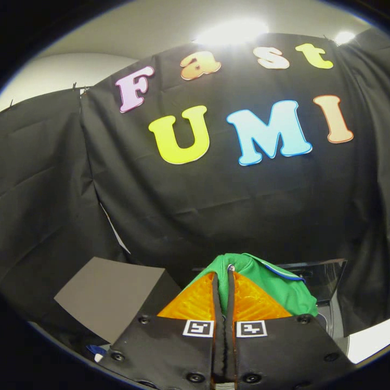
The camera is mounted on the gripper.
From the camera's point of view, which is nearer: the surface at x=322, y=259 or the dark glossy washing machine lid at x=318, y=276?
The dark glossy washing machine lid at x=318, y=276.
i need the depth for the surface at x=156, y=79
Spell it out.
Eight hundred twenty-six millimetres.
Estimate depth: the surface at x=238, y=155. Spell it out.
Eight hundred eighteen millimetres.
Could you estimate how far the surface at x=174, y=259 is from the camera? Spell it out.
One thousand one hundred nine millimetres.
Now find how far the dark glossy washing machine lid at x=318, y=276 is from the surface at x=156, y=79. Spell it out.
One thousand two hundred fifty-three millimetres.
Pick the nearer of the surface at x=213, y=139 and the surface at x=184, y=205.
The surface at x=213, y=139.
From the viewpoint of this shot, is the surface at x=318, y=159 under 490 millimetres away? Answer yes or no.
No.
